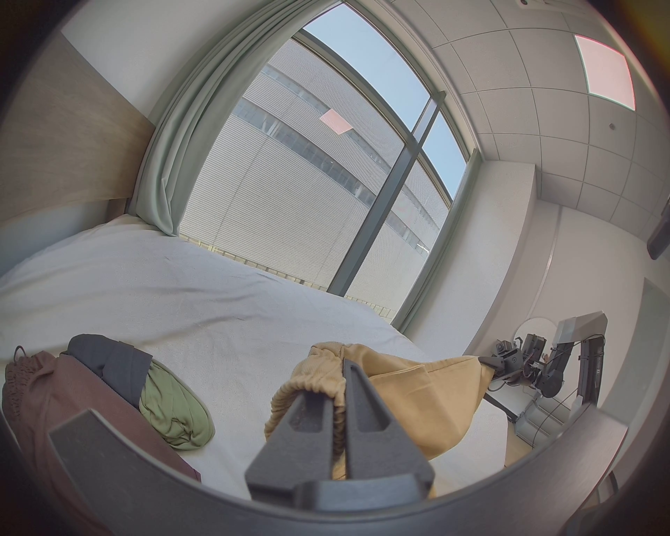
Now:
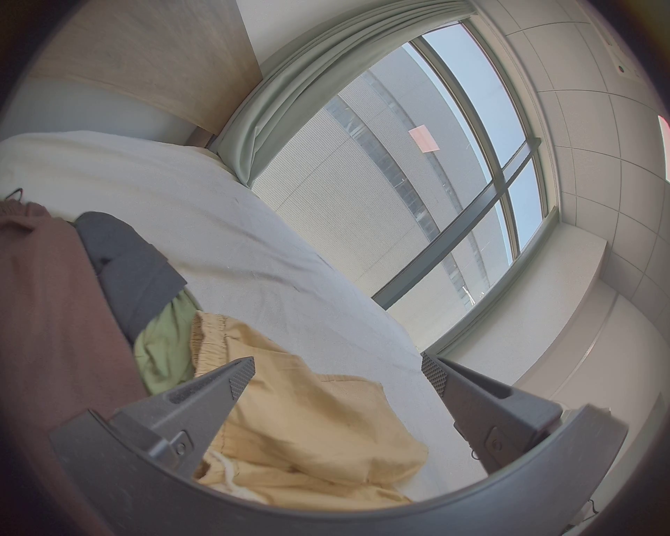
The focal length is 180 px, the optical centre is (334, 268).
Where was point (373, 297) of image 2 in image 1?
[329, 286]
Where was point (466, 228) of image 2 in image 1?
[394, 192]
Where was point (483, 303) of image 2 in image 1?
[433, 252]
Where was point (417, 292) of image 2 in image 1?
[368, 266]
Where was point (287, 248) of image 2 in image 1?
[226, 281]
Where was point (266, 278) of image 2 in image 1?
[211, 321]
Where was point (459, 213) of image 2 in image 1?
[385, 180]
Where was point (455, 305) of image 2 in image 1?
[413, 261]
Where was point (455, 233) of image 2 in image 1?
[386, 199]
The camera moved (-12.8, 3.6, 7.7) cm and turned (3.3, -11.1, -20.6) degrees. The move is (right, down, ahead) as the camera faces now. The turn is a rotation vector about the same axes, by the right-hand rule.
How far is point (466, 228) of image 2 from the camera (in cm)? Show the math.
Match in image 1: (394, 192)
Lens distortion: too large to triangulate
Depth by eye ~ 124.5 cm
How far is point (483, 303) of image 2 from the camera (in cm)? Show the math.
Match in image 1: (433, 252)
Lens distortion: too large to triangulate
Depth by eye ~ 154.9 cm
